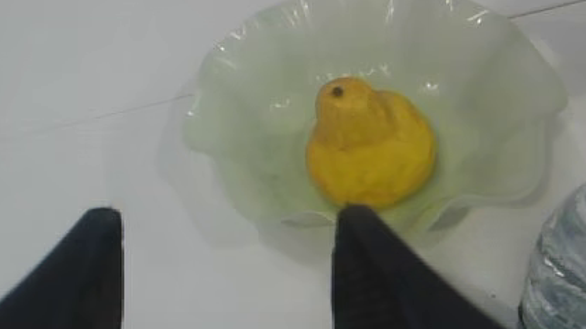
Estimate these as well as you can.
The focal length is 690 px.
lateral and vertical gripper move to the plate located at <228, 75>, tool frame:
right by 0.5 cm, down by 9.7 cm
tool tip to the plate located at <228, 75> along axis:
33.7 cm
